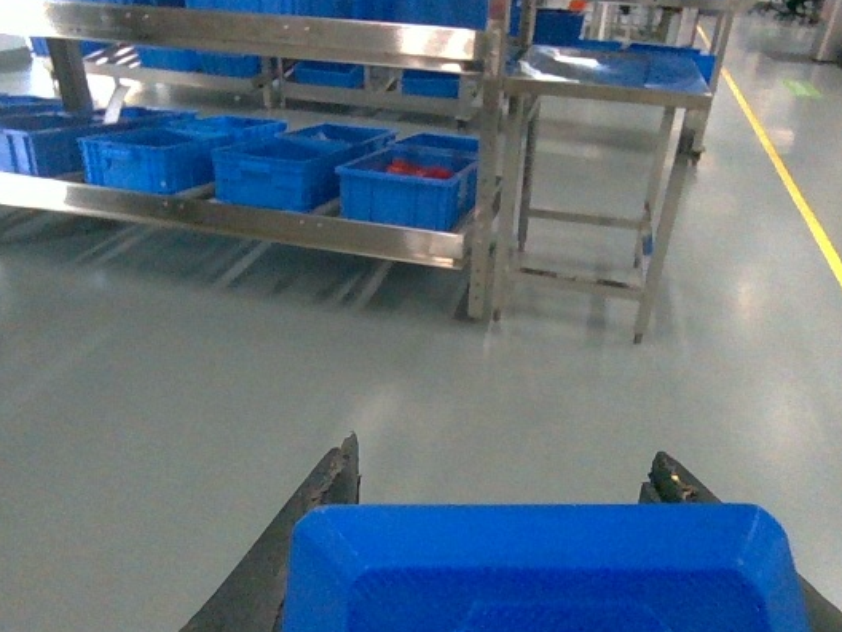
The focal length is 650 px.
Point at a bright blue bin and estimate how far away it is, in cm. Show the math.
Position in the image: (420, 602)
Edge pixels: (286, 603), (802, 603)
Size in pixels = 802 - 286 = 516 px
Actual size ~ 5.0 cm
Depth = focal length * actual size / size in pixels = 650 * 5.0 / 516 = 6.3 cm
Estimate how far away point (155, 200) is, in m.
2.044
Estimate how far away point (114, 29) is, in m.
1.792
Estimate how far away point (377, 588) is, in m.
0.058
